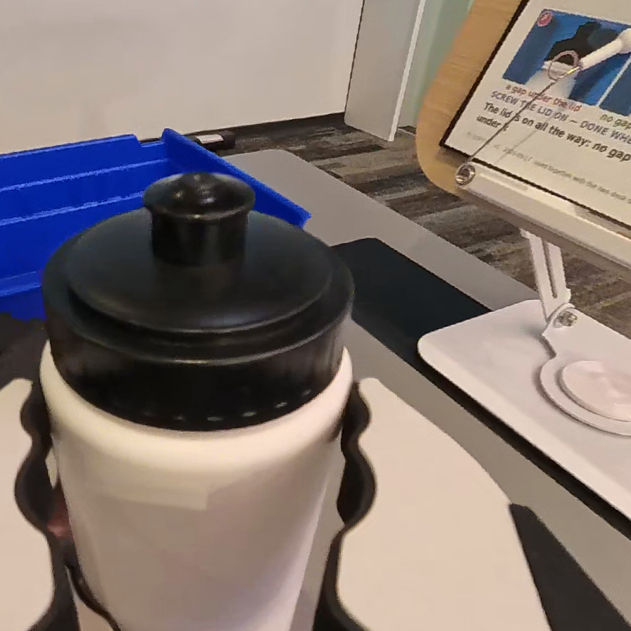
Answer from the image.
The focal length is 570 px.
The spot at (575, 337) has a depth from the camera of 0.50 m.
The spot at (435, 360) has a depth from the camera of 0.45 m.
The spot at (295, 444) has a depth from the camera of 0.11 m.
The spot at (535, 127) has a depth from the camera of 0.37 m.
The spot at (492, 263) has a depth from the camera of 2.35 m.
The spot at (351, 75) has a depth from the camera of 3.67 m.
